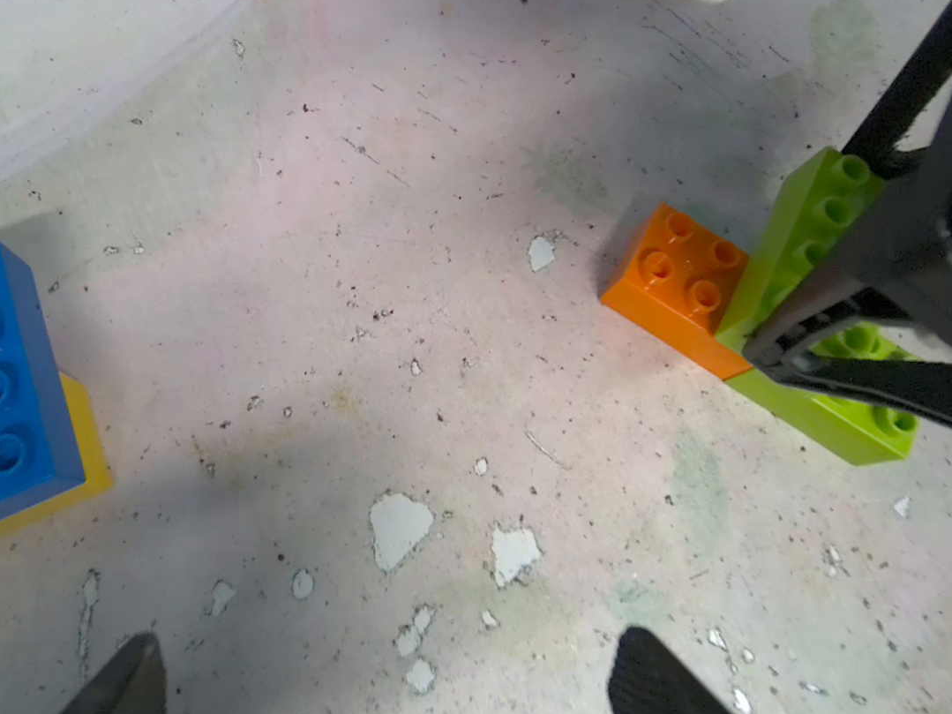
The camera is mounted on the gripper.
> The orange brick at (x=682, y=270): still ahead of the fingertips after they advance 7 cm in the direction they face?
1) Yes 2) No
1) Yes
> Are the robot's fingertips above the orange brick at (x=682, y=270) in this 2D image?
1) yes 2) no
2) no
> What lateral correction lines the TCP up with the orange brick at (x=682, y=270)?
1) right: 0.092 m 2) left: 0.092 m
1) right: 0.092 m
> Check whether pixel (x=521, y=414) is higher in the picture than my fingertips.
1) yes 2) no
1) yes
